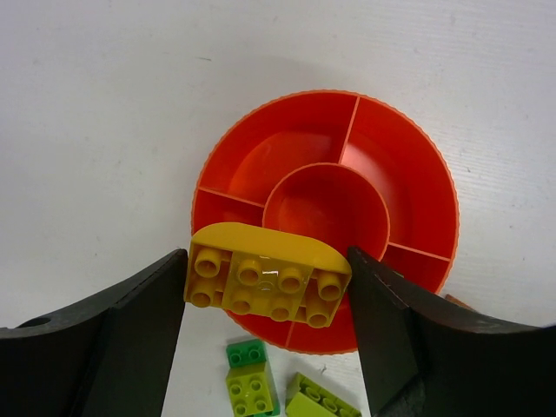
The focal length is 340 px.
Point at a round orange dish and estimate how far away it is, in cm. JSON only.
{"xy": [333, 167], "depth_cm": 16.8}
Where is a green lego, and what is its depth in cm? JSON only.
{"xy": [248, 352], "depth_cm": 28.2}
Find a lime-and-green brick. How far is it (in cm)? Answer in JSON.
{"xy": [249, 382], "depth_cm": 26.0}
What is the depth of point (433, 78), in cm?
27.7
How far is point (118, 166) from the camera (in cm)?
29.4
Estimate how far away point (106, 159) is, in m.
0.295
